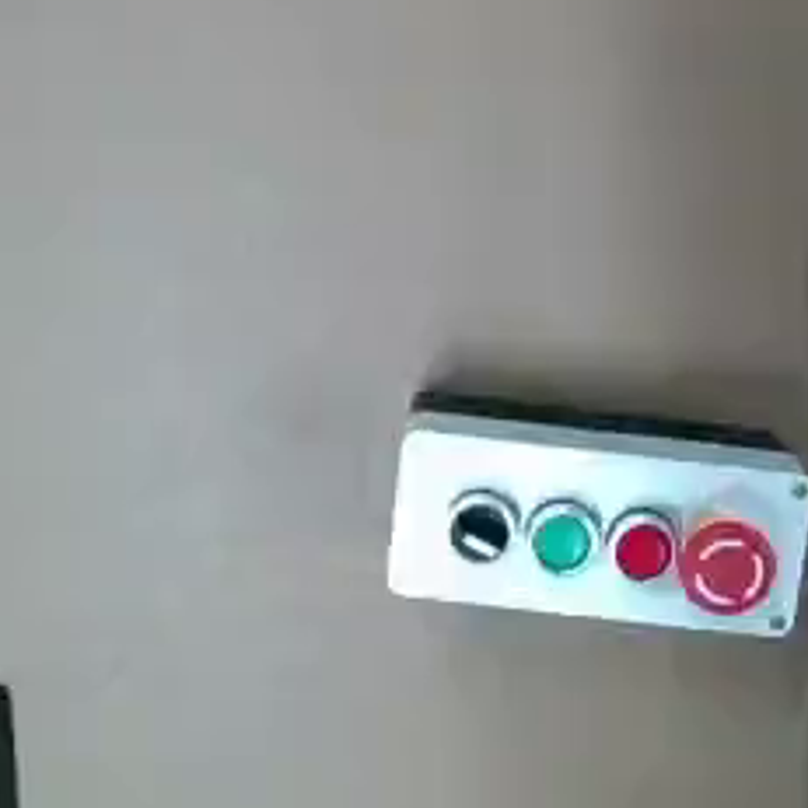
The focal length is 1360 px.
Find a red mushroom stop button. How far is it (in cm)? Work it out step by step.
Pixel: (725, 564)
Endpoints: (680, 566), (774, 566)
Size in the image = 774 - 680 = 94 px
True size ≈ 3.8 cm
Distance from the camera = focal length × true size / size in the image = 1360 × 3.8 / 94 = 55.0 cm
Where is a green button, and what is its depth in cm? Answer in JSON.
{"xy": [564, 540], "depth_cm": 54.8}
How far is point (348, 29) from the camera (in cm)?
59.1
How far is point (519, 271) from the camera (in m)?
0.608
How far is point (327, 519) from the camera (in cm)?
62.5
